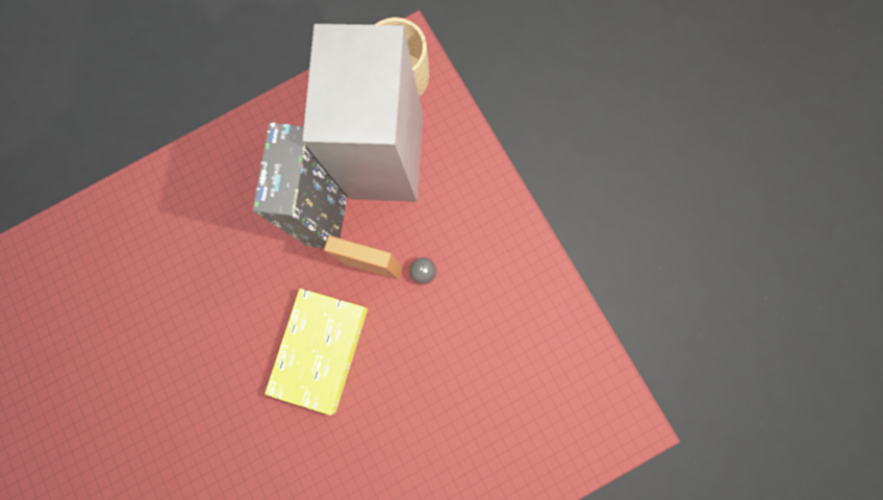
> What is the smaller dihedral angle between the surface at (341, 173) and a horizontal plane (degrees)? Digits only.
90
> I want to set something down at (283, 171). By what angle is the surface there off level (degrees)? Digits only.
0
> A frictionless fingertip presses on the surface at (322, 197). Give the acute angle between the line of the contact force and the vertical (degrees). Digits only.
90
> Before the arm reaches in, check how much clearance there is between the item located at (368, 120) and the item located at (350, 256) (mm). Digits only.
82
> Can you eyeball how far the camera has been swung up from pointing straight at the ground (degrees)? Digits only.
11
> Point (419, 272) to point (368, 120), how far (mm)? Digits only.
260
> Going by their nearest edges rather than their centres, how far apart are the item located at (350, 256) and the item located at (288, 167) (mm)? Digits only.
16
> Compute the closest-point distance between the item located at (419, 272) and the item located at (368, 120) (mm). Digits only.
90
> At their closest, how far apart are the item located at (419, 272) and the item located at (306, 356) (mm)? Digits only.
81
